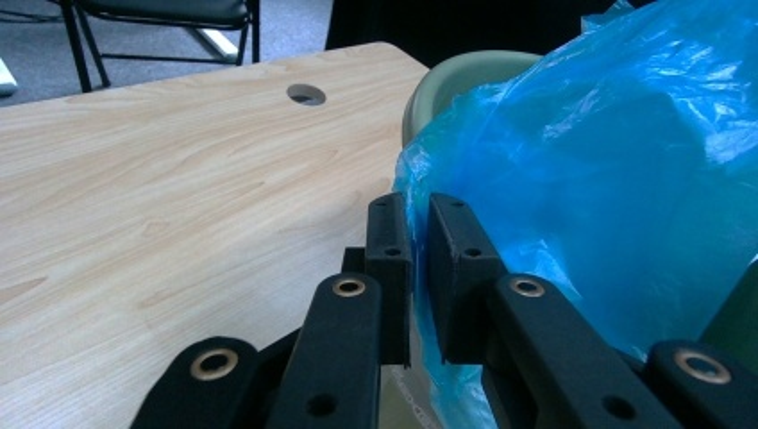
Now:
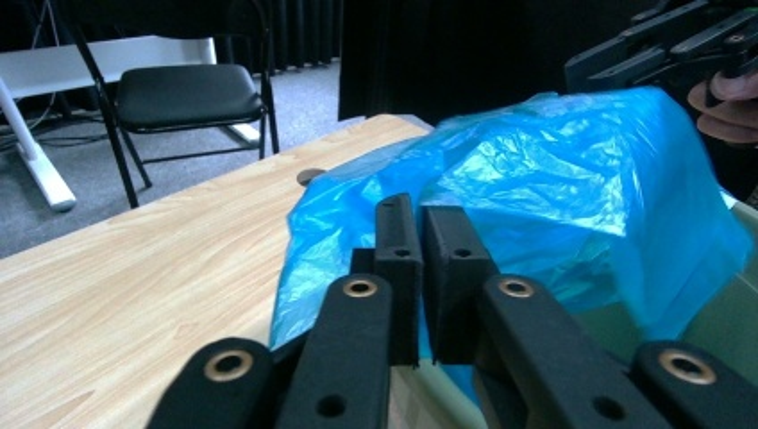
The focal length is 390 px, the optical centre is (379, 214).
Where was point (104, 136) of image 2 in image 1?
[56, 18]
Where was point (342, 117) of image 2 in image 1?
[329, 46]
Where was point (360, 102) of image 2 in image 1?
[351, 31]
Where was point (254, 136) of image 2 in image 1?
[232, 51]
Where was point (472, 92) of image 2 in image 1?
[469, 43]
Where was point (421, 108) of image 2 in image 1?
[413, 51]
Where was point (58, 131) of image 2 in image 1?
out of view
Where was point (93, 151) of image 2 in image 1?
[41, 33]
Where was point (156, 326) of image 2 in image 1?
[121, 219]
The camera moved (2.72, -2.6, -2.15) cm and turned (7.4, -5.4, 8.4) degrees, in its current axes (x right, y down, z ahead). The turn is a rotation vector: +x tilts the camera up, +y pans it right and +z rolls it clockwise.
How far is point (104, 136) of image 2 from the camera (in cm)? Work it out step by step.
In image 1: (56, 18)
Lens distortion: small
Corrected for the turn = (56, 18) rotated by (-7.4, 5.4, -8.4) degrees = (108, 129)
Shift in y = 129 − 136 = -7 px, too small to triangulate
Estimated depth ≈ 167.5 cm
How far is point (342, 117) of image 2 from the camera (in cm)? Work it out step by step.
In image 1: (329, 46)
Lens distortion: small
Corrected for the turn = (329, 46) rotated by (-7.4, 5.4, -8.4) degrees = (348, 110)
Shift in y = 110 − 117 = -7 px, too small to triangulate
Estimated depth ≈ 164.6 cm
